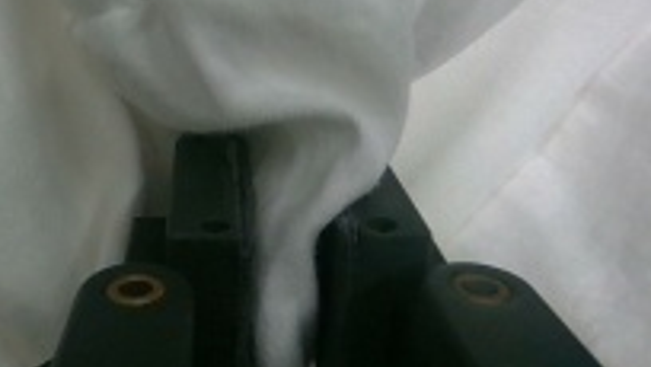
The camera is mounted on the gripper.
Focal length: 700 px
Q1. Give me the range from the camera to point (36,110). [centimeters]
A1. 9.2 centimeters, roughly.

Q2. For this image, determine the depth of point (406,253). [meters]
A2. Somewhere near 0.081 meters.

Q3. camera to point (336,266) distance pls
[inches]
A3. Around 3.3 inches.

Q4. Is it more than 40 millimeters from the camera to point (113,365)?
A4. yes

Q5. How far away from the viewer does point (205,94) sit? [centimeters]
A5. Point (205,94) sits about 9.0 centimeters away.

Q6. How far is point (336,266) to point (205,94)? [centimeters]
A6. Best guess: 2.8 centimeters.

